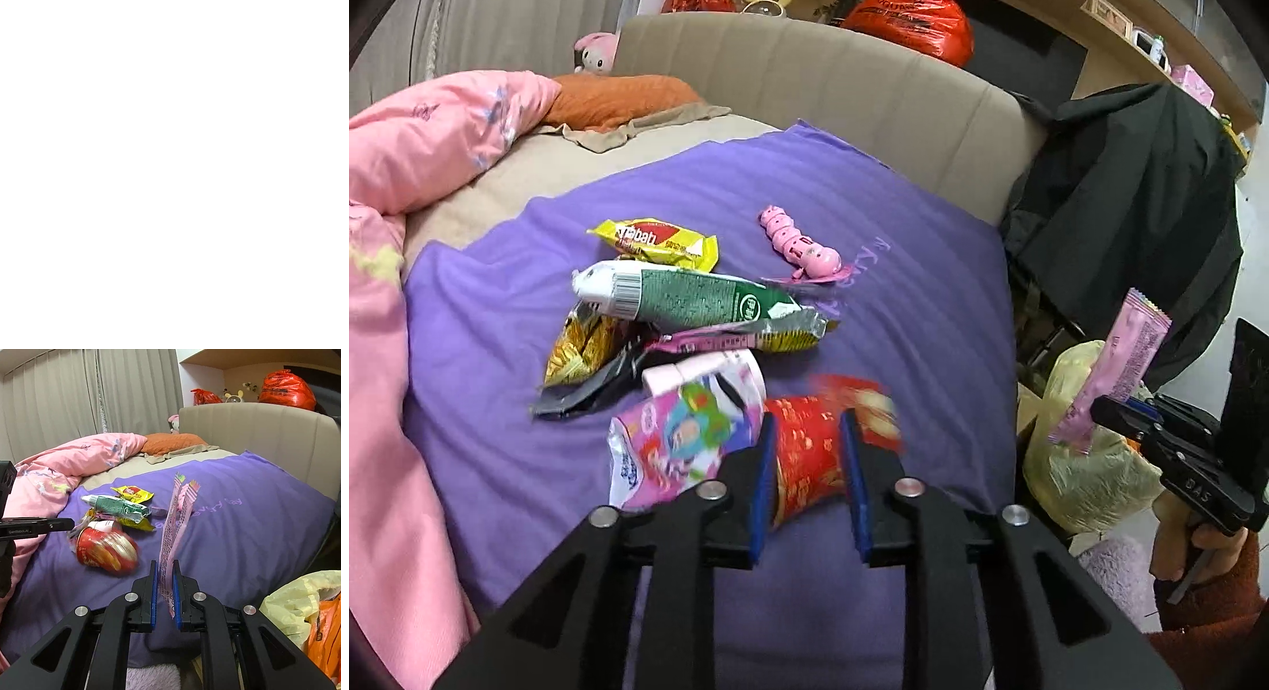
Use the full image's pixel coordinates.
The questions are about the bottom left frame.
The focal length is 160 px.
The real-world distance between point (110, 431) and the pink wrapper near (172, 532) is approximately 2185 mm.
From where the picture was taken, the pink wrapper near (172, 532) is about 112 mm away.
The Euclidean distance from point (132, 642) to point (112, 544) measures 154 mm.
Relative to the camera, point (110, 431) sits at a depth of 1792 mm.
